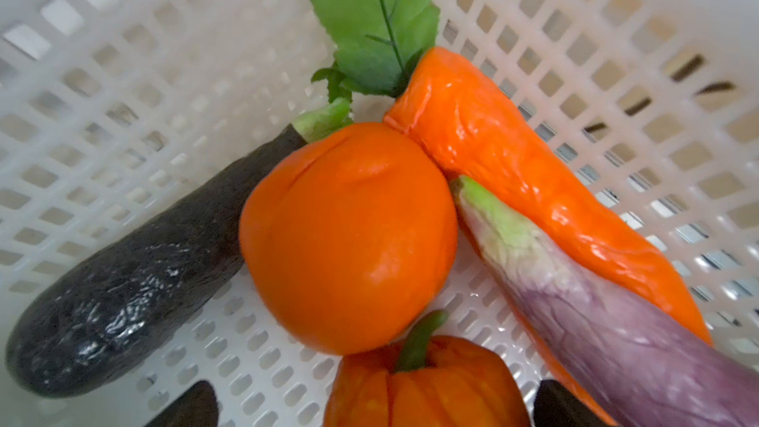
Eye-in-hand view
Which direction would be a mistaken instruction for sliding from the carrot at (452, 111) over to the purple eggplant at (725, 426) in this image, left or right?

left

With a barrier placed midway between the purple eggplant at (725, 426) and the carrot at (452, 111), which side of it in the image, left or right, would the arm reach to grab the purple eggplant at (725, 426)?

right

